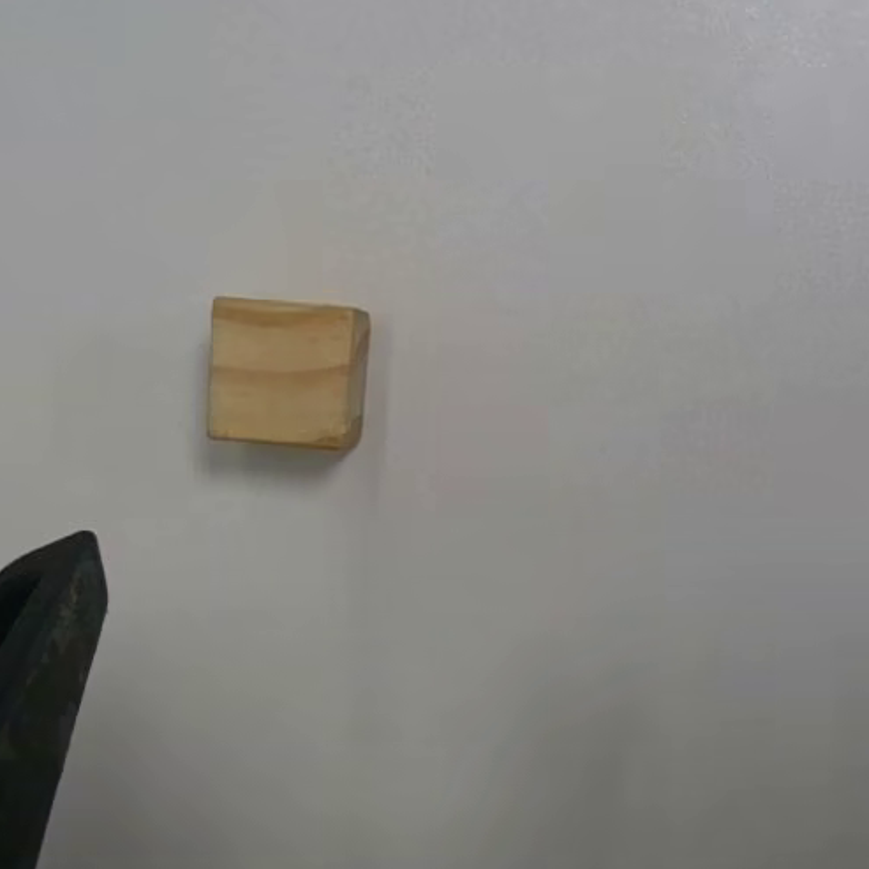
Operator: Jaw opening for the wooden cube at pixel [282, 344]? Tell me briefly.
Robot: The width of the wooden cube at pixel [282, 344] is 2.7cm.
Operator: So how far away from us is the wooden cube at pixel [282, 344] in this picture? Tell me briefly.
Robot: In this image, the depth of the wooden cube at pixel [282, 344] is roughly 20.0cm.
